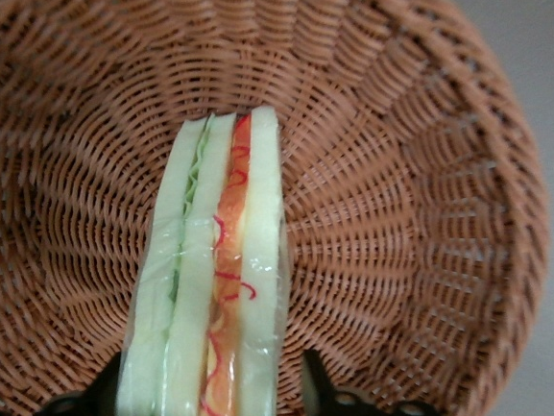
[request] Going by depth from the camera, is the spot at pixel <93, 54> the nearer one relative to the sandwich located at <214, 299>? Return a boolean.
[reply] false
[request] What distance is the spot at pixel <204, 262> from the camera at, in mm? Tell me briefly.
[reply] 129 millimetres.
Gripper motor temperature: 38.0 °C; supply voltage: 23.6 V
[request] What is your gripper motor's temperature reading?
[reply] 38.0 °C
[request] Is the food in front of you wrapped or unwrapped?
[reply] It is wrapped in clear plastic.
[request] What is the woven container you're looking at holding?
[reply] A sandwich in clear plastic wrap is in the woven basket.
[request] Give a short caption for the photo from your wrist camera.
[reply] Wrapped sandwich in a wicker basket
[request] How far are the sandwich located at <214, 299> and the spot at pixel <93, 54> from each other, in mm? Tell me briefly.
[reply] Best guess: 138 millimetres.
